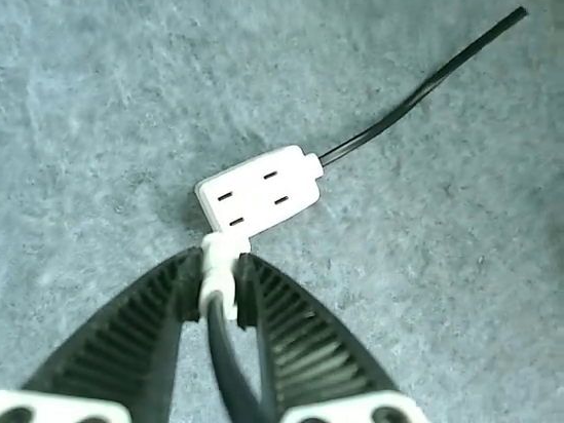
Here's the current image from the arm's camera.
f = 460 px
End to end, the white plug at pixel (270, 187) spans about 2 inches.
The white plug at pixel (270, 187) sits 8 inches from the camera.
